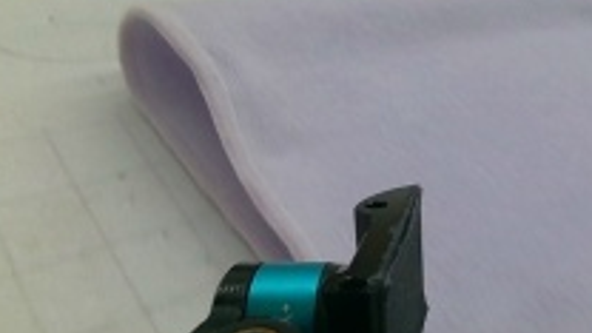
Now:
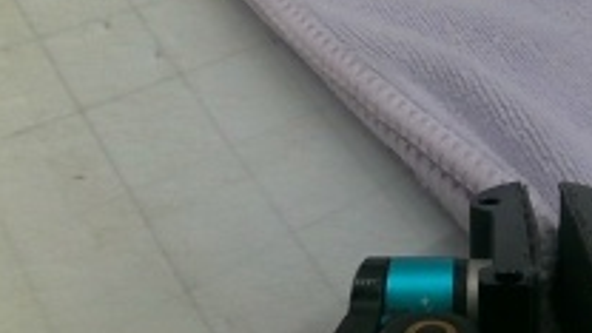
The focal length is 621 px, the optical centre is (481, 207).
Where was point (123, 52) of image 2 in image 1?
[178, 258]
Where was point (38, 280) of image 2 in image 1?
out of view
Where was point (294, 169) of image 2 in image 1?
out of view
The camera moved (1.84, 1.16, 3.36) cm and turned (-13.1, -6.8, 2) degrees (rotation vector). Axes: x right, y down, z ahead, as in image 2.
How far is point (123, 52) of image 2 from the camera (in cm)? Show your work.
Same point in image 1: (178, 258)
Lens distortion: small
Corrected for the turn = (178, 258) rotated by (13.1, 6.8, -2) degrees = (263, 125)
Shift in x = 263 − 123 = 140 px
Pixels from centre = 263 − 481 = -218 px
Depth = (focal length × move right − pixels from centre × move ahead) ÷ shift = (621 × 1.84 − (-218) × 3.36) ÷ 140 = (1142.64 − (-732.48)) ÷ 140 = 1875.12 ÷ 140 = 13.4 cm
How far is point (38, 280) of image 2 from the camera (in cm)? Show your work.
Same point in image 1: out of view, so can't triangulate
Estimated depth ≈ 10.3 cm
